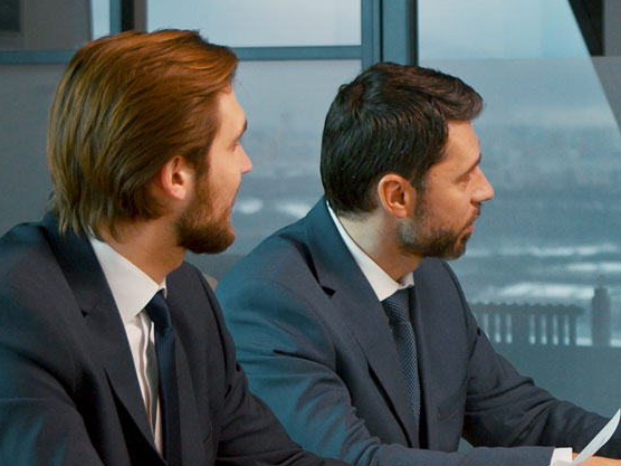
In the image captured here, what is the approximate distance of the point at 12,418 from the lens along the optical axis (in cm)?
147

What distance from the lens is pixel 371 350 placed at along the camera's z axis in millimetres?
2130

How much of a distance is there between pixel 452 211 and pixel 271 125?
191 cm

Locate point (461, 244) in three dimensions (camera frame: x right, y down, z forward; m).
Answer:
(0.21, 0.02, 2.23)

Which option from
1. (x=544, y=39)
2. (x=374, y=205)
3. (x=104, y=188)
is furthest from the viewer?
(x=544, y=39)

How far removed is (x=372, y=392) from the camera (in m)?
2.10

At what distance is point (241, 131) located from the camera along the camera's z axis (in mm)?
1731

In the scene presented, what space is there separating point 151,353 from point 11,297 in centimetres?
26

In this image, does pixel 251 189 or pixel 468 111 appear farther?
pixel 251 189

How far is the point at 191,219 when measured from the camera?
1.70 meters

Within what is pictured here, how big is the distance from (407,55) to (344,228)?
5.70 ft

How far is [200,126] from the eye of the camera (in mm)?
1667

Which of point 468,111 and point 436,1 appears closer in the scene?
point 468,111

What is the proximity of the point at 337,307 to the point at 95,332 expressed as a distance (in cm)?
58

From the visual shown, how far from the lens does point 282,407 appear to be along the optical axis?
2.04 meters

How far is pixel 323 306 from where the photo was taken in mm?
2077

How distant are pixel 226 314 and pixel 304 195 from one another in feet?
6.50

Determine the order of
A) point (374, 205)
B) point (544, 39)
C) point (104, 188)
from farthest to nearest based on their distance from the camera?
1. point (544, 39)
2. point (374, 205)
3. point (104, 188)

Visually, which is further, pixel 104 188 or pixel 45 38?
pixel 45 38

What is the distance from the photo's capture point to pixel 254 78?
408 cm

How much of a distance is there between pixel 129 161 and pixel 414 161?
2.21ft

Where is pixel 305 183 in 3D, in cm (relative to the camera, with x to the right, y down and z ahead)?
(-1, -12, 409)

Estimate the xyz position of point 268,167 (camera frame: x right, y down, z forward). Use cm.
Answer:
(-10, -16, 411)
